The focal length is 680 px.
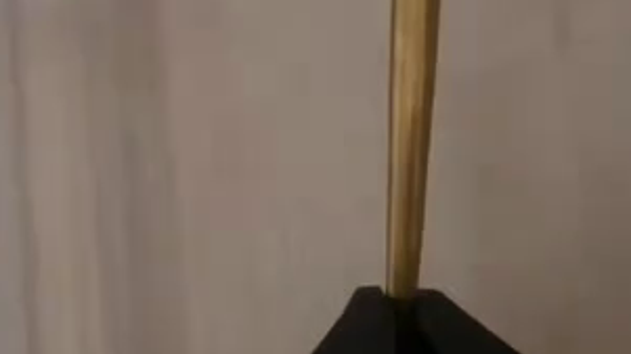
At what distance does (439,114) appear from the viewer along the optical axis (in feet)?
0.448

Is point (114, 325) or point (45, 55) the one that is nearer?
point (114, 325)

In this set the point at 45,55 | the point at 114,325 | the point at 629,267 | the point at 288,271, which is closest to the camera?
the point at 629,267

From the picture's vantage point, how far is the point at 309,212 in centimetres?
14.7

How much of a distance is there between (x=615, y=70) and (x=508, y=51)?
0.066ft

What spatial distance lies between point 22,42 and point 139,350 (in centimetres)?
9.3

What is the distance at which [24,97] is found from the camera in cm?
19.1

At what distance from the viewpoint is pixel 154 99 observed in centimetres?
17.0

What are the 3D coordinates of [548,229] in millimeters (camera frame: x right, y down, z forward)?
(43, 10, 124)

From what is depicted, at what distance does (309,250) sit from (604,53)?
70 millimetres

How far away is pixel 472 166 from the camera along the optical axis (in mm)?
132

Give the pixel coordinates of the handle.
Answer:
(420, 38)

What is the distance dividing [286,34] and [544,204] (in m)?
0.069

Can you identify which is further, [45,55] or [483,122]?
[45,55]

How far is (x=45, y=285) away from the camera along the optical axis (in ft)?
0.589

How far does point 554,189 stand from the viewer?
4.90 inches

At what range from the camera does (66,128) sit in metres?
0.183

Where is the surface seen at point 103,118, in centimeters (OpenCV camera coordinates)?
(-5.4, -1.5, 17.7)
